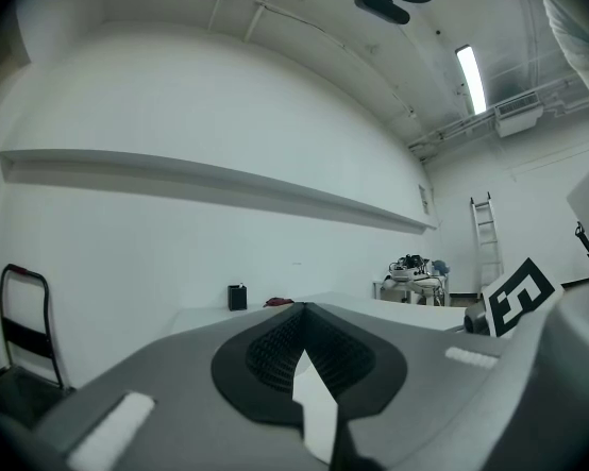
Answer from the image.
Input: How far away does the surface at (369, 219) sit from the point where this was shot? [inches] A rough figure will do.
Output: 52 in
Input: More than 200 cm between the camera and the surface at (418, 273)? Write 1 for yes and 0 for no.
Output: 0
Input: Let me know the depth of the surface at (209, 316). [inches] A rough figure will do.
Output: 22 in
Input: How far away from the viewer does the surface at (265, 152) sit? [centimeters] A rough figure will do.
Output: 72 cm
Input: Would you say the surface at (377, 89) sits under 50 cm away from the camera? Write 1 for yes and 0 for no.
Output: 0
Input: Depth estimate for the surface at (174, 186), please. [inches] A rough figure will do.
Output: 24 in
